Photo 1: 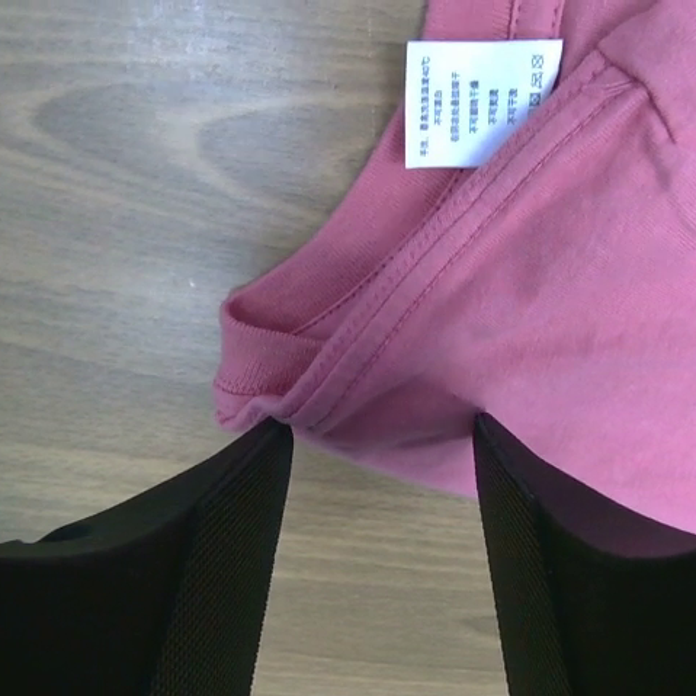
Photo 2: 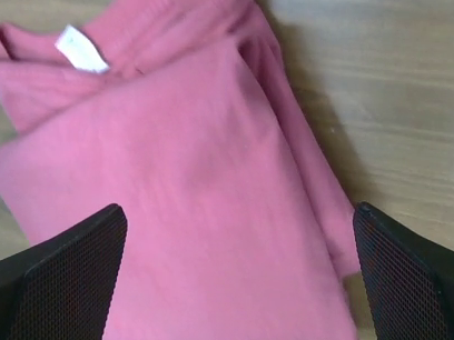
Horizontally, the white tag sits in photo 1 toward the right.
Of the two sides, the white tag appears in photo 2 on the left.
